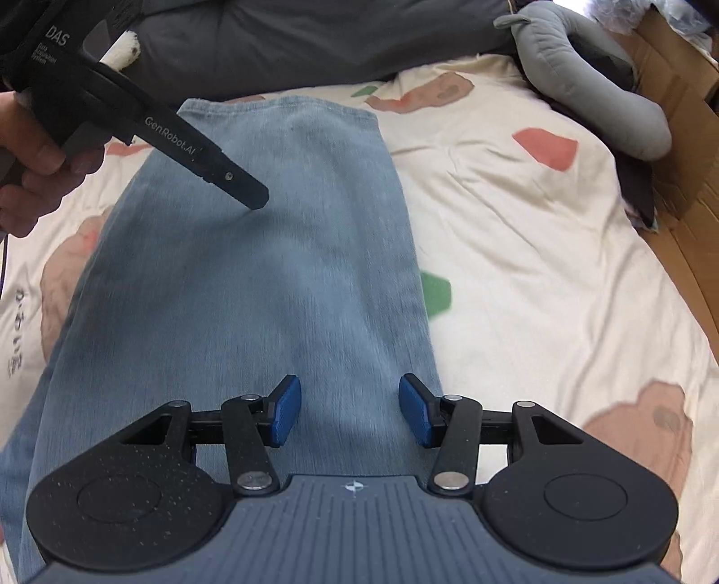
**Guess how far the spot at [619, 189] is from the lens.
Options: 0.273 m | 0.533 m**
0.273 m

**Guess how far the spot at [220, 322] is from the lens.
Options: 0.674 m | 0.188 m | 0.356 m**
0.188 m

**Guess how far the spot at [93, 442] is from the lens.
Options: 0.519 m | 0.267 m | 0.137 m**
0.137 m

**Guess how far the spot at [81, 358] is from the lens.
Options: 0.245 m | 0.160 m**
0.160 m

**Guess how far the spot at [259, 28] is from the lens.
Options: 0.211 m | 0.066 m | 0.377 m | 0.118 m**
0.377 m

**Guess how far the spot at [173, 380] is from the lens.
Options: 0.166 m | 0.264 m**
0.166 m

